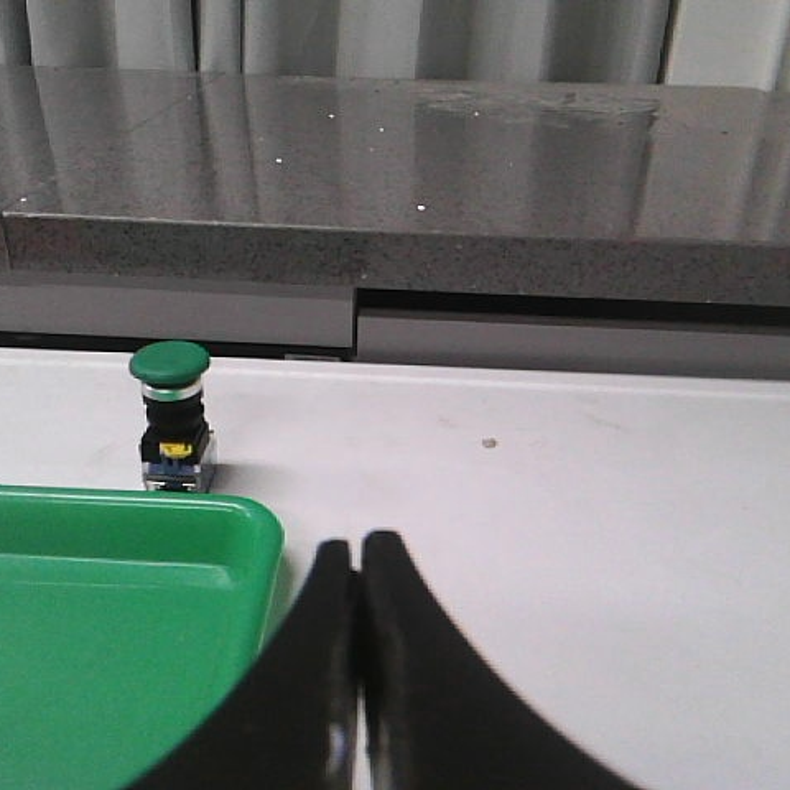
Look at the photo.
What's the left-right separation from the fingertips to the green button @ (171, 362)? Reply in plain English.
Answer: Compared with the fingertips, the green button @ (171, 362) sits off to the side by 9.1 centimetres left.
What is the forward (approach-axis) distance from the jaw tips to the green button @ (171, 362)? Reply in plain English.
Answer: Along where the gripper points, the separation between its tips and the green button @ (171, 362) is 26.6 centimetres.
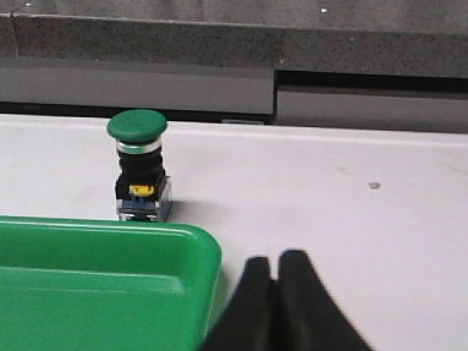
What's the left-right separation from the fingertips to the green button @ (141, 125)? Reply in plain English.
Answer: Compared with the fingertips, the green button @ (141, 125) sits off to the side by 8.9 centimetres left.
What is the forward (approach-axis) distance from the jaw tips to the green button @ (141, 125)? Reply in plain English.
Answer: Along where the gripper points, the separation between its tips and the green button @ (141, 125) is 26.6 centimetres.
